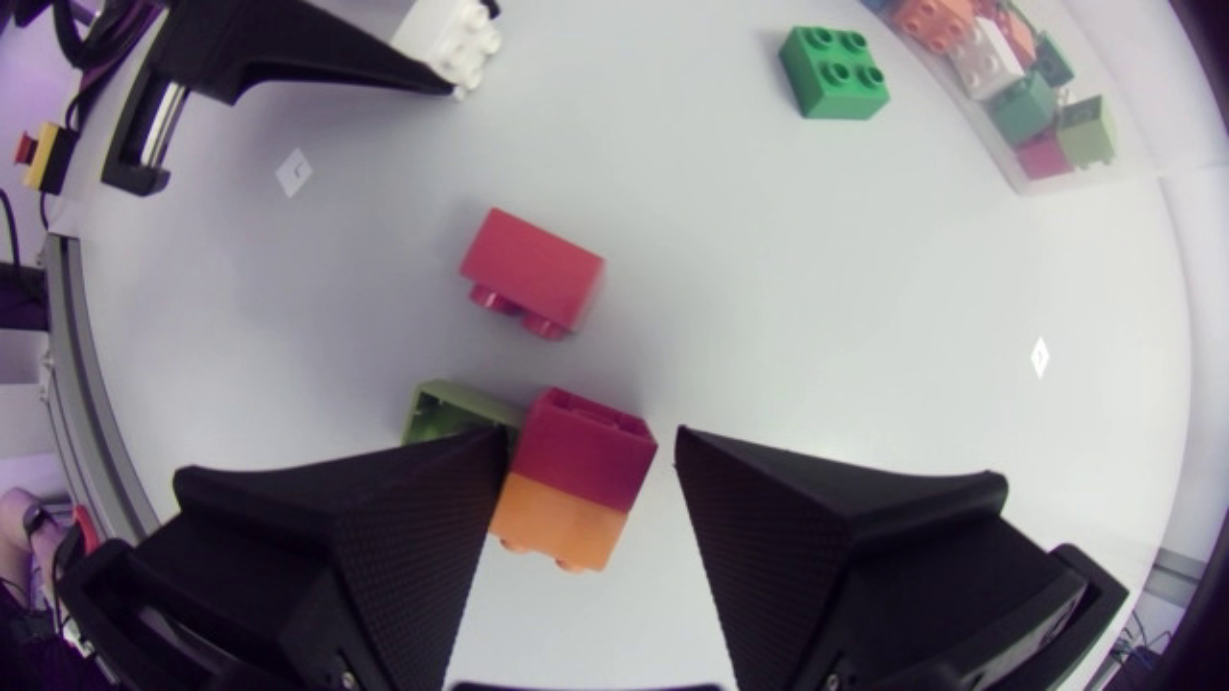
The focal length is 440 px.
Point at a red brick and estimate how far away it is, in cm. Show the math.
Position in the image: (530, 273)
Endpoints: (469, 246), (586, 305)
Apparent size = √((586 − 469)² + (305 − 246)²) = 131 px
Real size ≈ 3.2 cm
Depth = focal length × real size / apparent size = 440 × 3.2 / 131 = 10.7 cm
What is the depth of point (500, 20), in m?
0.14
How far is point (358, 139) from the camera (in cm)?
13.9
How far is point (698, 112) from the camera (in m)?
0.14
